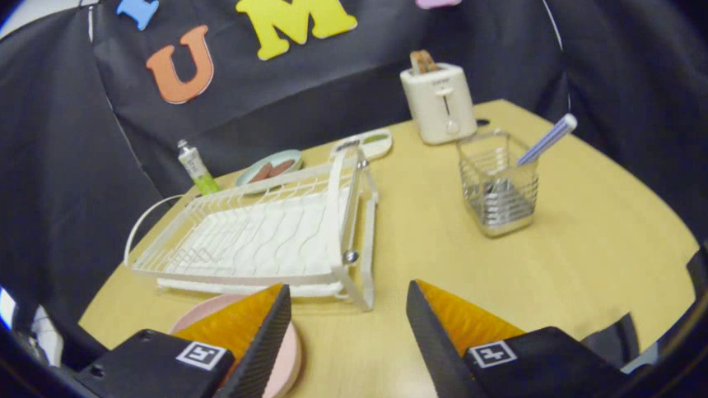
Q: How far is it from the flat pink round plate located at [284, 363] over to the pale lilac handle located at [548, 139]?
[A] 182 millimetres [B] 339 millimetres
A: B
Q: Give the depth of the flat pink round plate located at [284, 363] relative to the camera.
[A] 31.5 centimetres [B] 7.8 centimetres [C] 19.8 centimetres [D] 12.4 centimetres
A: C
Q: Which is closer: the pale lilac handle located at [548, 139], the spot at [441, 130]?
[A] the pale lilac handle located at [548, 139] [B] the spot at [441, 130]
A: A
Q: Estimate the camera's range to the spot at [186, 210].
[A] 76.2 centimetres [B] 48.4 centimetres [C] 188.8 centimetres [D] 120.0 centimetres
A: B
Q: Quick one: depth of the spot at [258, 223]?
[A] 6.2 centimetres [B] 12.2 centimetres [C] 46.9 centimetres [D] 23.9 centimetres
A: C
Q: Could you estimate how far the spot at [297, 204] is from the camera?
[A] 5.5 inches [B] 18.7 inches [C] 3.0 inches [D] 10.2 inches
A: B
